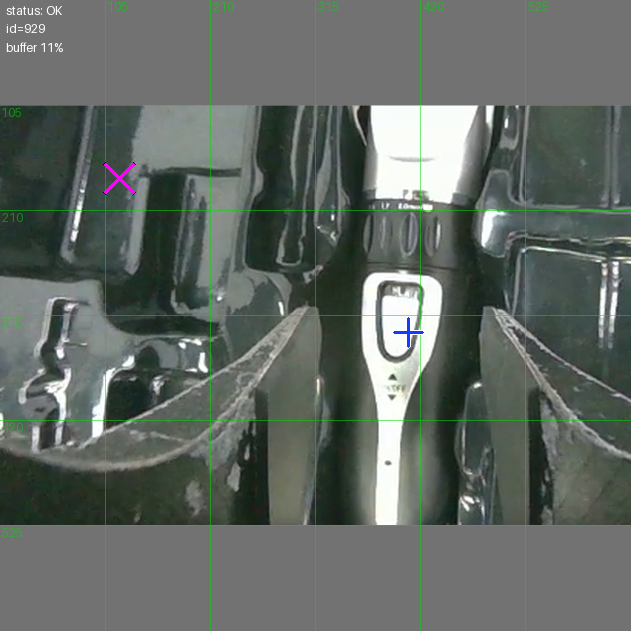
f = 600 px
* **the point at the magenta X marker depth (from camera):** 9.8 inches
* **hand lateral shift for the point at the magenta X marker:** Left 4.6 inches
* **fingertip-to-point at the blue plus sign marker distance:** 1.1 inches
